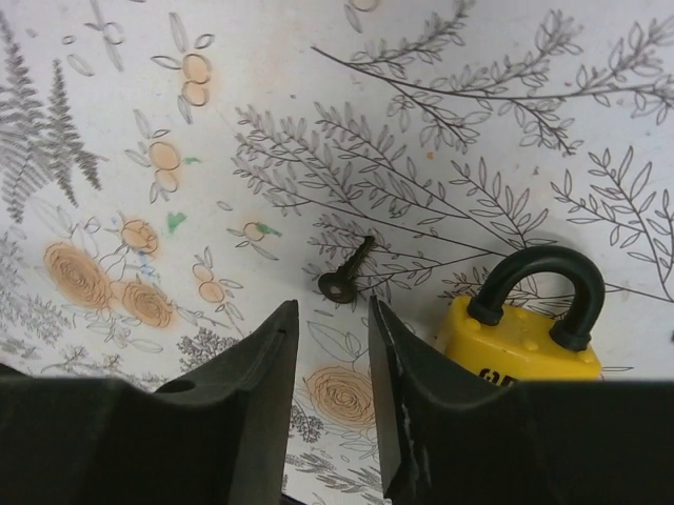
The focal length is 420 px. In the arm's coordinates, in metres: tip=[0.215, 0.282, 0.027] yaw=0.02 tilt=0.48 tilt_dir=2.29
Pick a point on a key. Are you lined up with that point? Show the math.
Key: pixel (335, 284)
Spot straight below the gripper: (342, 294)
Gap right in the image ≈ -0.003 m
Gap up in the image ≈ 0.004 m
Image right, in the arm's axes = (cos(yaw), sin(yaw)) = (cos(0.02), sin(0.02)) = (1.000, 0.020)
Image up, in the arm's axes = (-sin(yaw), cos(yaw)) = (-0.020, 1.000)
Move = gap right × image right + gap up × image up = -0.003 × (1.000, 0.020) + 0.004 × (-0.020, 1.000) = (-0.003, 0.004) m
New position = tip + move = (0.215, 0.282) + (-0.003, 0.004) = (0.212, 0.286) m
Distance to move = √((-0.003)² + 0.004²) = 0.005 m
Lined up (within 0.02 m)? 0.005 < 0.02, so yes
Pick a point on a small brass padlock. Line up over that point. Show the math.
Small brass padlock: pixel (507, 344)
Spot straight below the gripper: (342, 294)
Gap right in the image ≈ 0.057 m
Gap up in the image ≈ 0.009 m (as if seen from straight overhead; perspective puts the point's pixel below the landing spot)
Image right, in the arm's axes = (cos(yaw), sin(yaw)) = (cos(0.02), sin(0.02)) = (1.000, 0.020)
Image up, in the arm's axes = (-sin(yaw), cos(yaw)) = (-0.020, 1.000)
Move = gap right × image right + gap up × image up = 0.057 × (1.000, 0.020) + 0.009 × (-0.020, 1.000) = (0.057, 0.010) m
New position = tip + move = (0.215, 0.282) + (0.057, 0.010) = (0.272, 0.292) m
Distance to move = √(0.057² + 0.010²) = 0.058 m
Lined up to begin with (within 0.02 m)? 0.058 ≥ 0.02, so no
